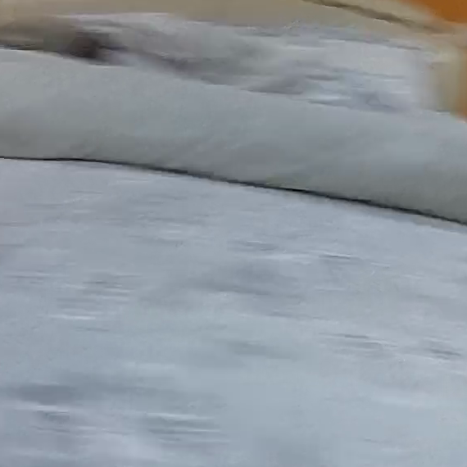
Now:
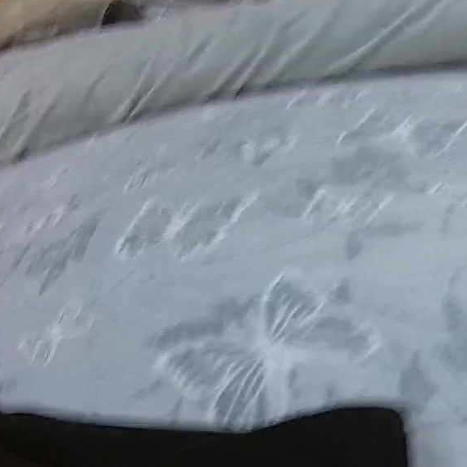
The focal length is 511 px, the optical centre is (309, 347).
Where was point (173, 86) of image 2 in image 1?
[115, 141]
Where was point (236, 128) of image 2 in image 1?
[158, 204]
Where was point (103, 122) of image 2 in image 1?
[42, 152]
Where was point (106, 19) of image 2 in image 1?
[80, 48]
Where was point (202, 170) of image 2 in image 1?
[113, 237]
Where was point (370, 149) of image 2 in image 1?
[271, 266]
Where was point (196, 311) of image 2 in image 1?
[68, 375]
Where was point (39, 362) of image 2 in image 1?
out of view
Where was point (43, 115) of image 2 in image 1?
out of view
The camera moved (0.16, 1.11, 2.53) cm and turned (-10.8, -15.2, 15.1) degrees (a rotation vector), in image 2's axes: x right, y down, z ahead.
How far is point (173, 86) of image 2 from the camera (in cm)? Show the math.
Same point in image 1: (115, 141)
Lens distortion: too large to triangulate
Depth: about 73.3 cm
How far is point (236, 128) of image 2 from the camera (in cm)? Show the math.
Same point in image 1: (158, 204)
Lens distortion: too large to triangulate
Depth: about 62.7 cm
